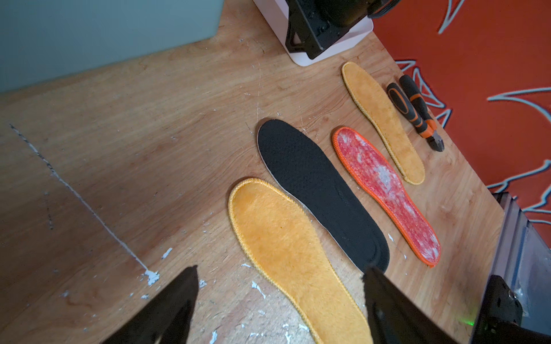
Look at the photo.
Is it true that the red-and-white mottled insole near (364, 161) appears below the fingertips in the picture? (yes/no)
No.
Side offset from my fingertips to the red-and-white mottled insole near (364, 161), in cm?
Lining my fingers up with the red-and-white mottled insole near (364, 161) takes a sideways move of 13 cm right.
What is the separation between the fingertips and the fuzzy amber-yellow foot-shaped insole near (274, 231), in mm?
The fuzzy amber-yellow foot-shaped insole near (274, 231) is located 123 mm from the end effector's fingertips.
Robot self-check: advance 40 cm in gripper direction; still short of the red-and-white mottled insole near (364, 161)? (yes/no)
No
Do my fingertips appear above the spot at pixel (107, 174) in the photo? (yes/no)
No.
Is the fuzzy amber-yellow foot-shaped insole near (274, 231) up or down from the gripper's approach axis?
In gripper coordinates, the vertical direction toward the fuzzy amber-yellow foot-shaped insole near (274, 231) is down.
